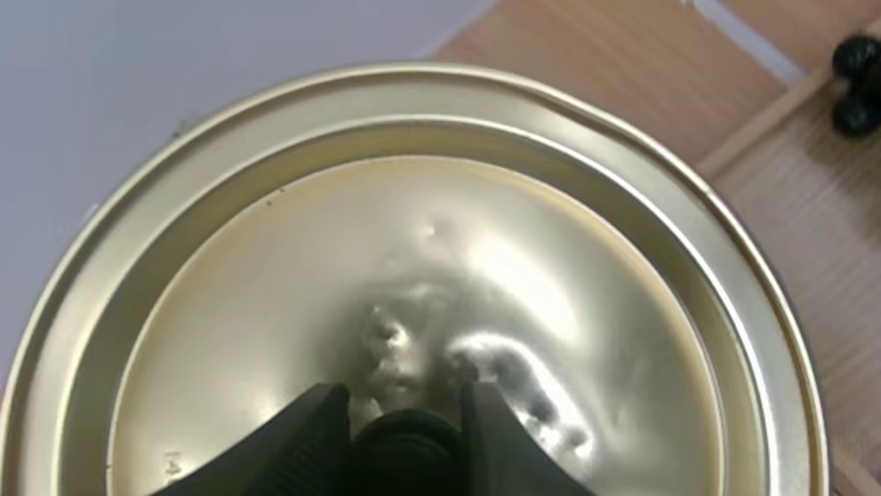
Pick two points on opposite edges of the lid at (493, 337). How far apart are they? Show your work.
Actual span ~ 16.0 cm
Opposite edges: (48, 287), (811, 373)
Apparent span = sqrt((811 - 48)**2 + (373 - 287)**2) = 768 px
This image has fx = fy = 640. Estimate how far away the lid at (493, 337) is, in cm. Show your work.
Distance = focal length * actual span / apparent span = 640 * 16.0 / 768 = 13.3 cm
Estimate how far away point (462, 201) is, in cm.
14.2
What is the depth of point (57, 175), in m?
0.351
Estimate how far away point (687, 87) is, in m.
0.328
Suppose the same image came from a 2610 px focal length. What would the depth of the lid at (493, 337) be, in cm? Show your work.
Distance = focal length * actual span / apparent span = 2610 * 16.0 / 768 = 54.4 cm
